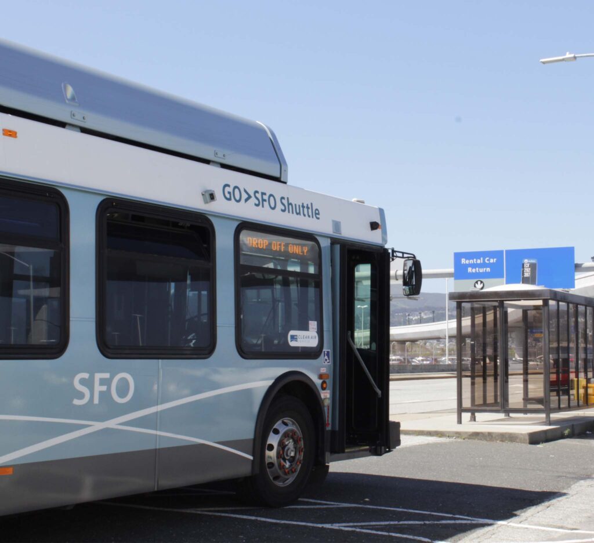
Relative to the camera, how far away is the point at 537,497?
9.53 meters

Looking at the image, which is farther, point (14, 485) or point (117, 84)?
point (117, 84)

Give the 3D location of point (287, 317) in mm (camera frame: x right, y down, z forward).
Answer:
(-89, 424, 8727)

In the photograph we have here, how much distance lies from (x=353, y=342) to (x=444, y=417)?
949 cm

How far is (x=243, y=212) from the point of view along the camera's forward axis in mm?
8336

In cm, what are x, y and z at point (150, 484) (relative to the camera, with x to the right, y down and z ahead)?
(-111, 161, 708)

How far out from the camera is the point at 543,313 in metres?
16.7

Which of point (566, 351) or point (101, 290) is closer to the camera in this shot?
point (101, 290)

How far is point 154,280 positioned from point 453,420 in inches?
466

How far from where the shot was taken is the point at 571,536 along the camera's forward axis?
7496mm

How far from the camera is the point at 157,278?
7297 mm

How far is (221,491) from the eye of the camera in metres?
9.48

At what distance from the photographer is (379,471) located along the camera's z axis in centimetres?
1155

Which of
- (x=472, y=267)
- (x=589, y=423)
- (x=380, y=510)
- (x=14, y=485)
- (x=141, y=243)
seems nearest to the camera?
(x=14, y=485)

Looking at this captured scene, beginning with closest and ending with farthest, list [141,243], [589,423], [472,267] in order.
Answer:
[141,243], [589,423], [472,267]

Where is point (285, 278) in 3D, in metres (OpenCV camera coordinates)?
(-0.11, 0.06, 8.73)

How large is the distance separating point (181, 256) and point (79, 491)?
2058 mm

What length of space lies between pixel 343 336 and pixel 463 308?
26.7 feet

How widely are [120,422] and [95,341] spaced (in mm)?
643

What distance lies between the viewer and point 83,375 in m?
6.51

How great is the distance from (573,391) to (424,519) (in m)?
11.2

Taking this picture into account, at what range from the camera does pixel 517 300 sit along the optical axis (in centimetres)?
1697
